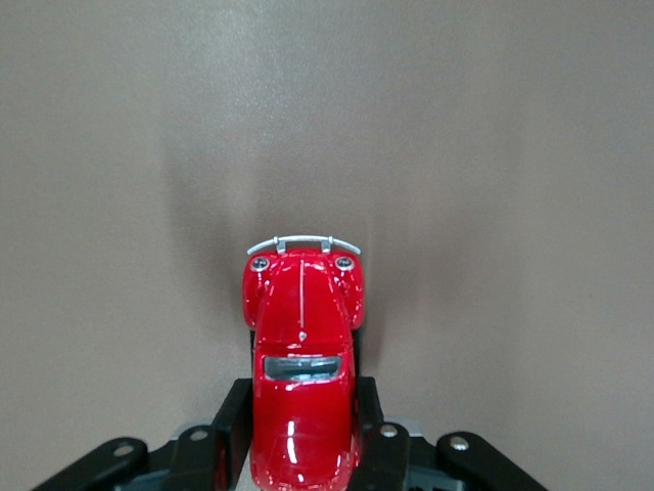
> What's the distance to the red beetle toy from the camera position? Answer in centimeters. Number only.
13.2
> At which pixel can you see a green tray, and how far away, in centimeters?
Green tray not found
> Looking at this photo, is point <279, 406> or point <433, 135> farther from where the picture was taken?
point <433, 135>
